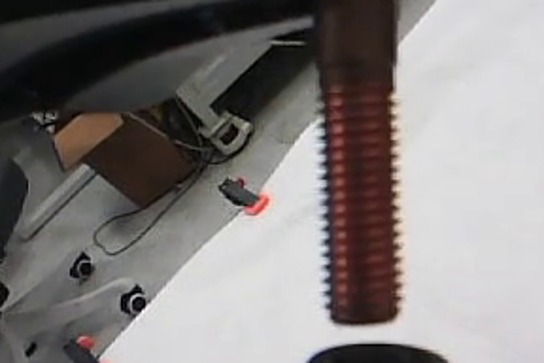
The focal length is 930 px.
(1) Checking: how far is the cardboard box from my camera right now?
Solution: Around 2.20 metres.
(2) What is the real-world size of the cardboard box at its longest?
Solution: Around 0.29 metres.
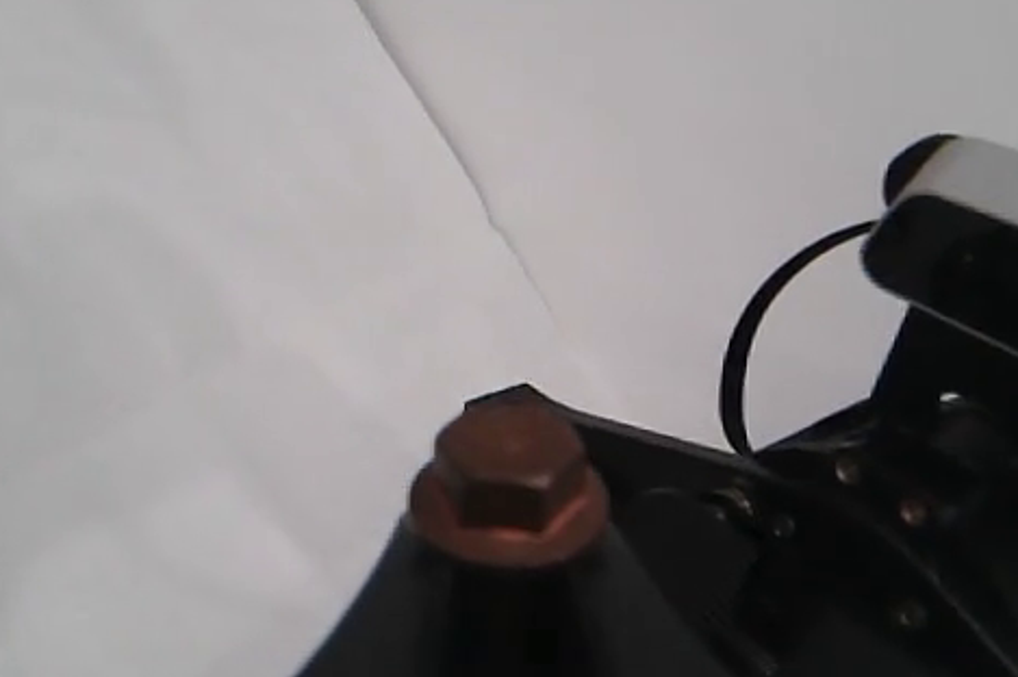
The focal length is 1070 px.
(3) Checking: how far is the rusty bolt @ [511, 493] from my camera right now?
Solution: Around 0.10 metres.
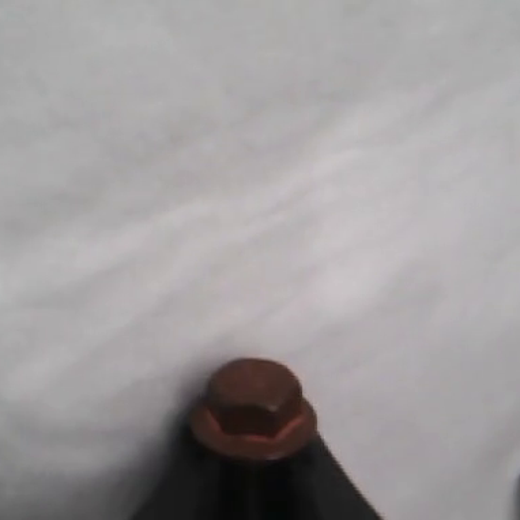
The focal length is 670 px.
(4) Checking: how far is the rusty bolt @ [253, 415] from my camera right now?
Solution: Around 0.10 metres.
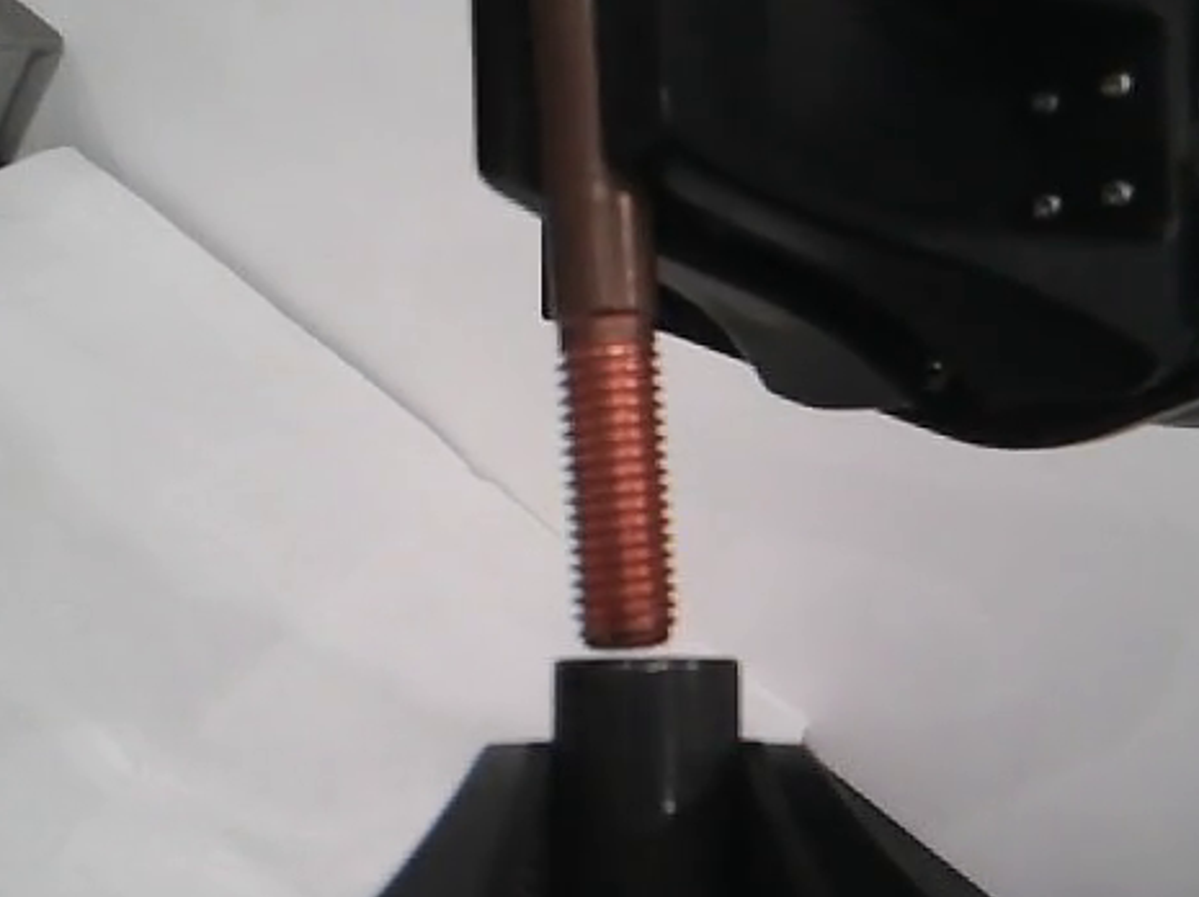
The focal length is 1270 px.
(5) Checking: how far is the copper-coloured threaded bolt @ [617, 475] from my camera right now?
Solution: Around 0.11 metres.
